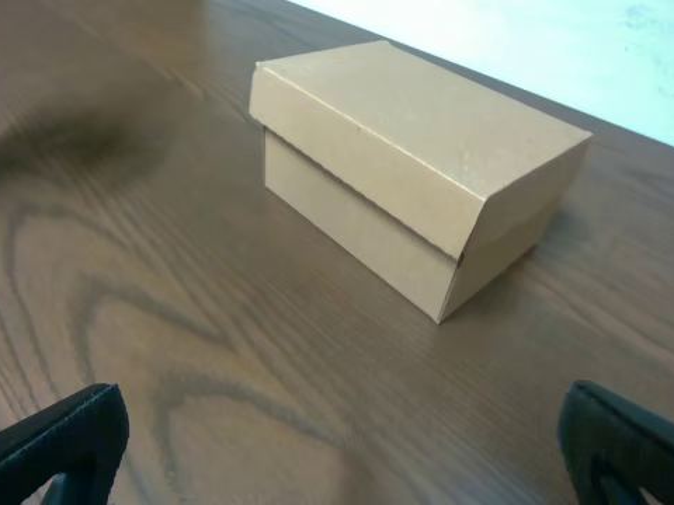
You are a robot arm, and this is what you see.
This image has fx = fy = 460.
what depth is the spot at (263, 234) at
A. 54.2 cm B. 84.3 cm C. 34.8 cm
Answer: C
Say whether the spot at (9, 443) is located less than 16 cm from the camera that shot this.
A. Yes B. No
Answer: A
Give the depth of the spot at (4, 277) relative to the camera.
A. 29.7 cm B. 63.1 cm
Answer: A
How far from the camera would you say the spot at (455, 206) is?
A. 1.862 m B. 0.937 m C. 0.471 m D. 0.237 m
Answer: D
